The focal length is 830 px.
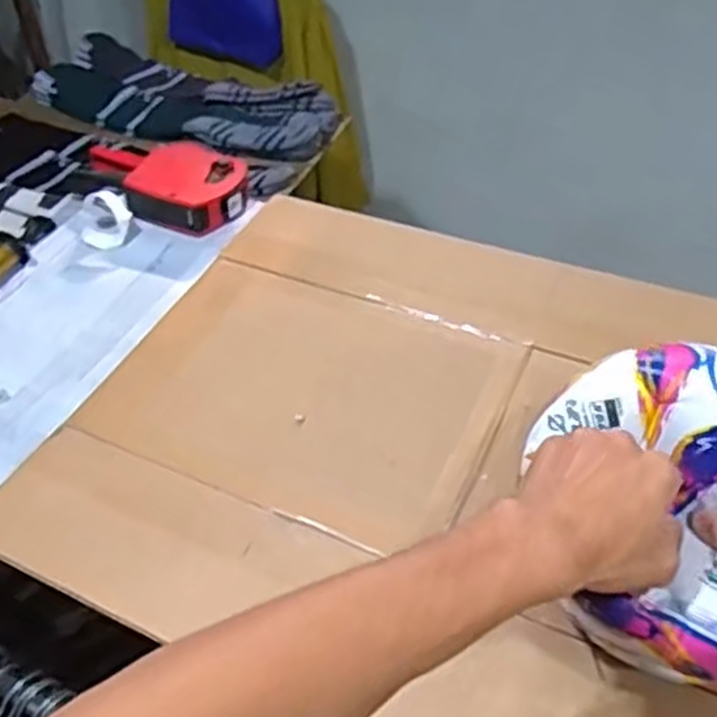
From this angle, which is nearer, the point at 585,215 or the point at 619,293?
the point at 619,293

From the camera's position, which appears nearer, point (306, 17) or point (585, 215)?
point (306, 17)

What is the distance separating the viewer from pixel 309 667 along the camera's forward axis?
0.345 metres

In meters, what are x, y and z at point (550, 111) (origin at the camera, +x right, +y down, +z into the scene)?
(0.446, -0.573, 1.880)

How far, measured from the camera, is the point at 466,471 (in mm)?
709

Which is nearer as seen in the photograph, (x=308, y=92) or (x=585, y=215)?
(x=308, y=92)

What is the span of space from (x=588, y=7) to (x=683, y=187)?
46.5 cm

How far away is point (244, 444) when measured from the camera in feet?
2.440

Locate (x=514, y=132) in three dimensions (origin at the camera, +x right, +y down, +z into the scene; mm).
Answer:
(371, -536, 1926)

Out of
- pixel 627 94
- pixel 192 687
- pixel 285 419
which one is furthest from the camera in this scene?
pixel 627 94

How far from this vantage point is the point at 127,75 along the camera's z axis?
4.677 feet

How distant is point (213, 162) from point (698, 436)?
69.6cm

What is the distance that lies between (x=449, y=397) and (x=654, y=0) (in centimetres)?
130.9

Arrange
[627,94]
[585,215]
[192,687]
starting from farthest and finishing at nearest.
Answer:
[585,215] > [627,94] > [192,687]

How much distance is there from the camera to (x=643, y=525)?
47.3 cm

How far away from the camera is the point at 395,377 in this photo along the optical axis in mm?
789

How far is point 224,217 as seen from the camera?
95.6cm

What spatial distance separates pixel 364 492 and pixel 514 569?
0.967 feet

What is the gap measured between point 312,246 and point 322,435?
0.244 metres

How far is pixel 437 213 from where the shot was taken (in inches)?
82.55

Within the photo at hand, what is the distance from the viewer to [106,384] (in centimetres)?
81.1

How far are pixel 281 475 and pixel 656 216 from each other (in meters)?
1.490

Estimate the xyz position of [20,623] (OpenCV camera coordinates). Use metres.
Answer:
(-0.351, 0.272, 0.892)
